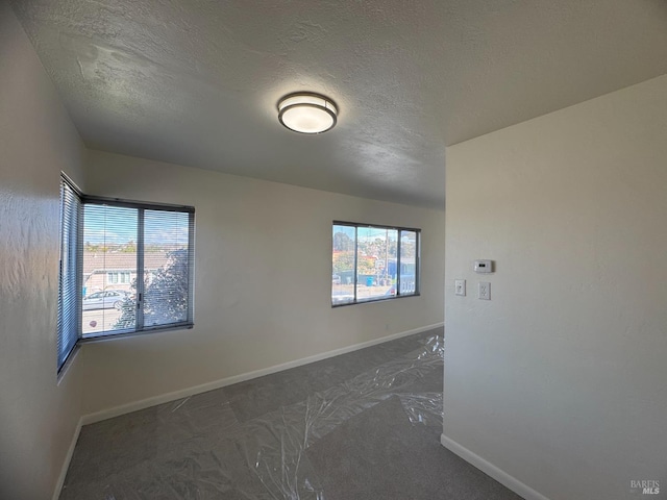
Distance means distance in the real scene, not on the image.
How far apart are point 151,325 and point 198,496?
1629 mm

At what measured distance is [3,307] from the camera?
1.03m

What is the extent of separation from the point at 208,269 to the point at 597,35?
10.7ft

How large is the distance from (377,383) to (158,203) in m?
3.08

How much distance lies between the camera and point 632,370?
1.36 metres

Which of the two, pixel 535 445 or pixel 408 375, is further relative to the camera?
pixel 408 375

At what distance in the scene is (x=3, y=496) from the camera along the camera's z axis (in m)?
1.01

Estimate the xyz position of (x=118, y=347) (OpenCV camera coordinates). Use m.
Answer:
(-2.01, 0.91, 2.49)

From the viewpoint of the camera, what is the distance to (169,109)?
168cm

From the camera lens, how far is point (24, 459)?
1193 mm

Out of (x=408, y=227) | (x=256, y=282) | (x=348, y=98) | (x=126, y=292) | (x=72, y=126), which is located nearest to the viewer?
(x=348, y=98)

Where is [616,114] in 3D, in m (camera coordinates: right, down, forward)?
(1.50, -0.72, 1.41)

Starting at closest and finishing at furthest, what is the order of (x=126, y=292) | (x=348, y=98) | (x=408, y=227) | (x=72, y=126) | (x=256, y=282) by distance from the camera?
(x=348, y=98) < (x=72, y=126) < (x=126, y=292) < (x=256, y=282) < (x=408, y=227)

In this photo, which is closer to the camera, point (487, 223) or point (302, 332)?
point (487, 223)

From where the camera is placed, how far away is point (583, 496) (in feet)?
4.89

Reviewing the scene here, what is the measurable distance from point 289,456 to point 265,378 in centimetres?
136

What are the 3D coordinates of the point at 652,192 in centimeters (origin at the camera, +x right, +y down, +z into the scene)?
(157, -28, 131)

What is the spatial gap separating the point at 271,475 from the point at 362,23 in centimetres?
260

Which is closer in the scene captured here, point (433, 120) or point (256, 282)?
point (433, 120)

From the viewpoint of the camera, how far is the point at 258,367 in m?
3.33

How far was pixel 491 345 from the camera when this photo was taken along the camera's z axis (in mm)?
1894

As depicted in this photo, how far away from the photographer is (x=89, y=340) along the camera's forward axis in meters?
2.38

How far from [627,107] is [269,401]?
344cm
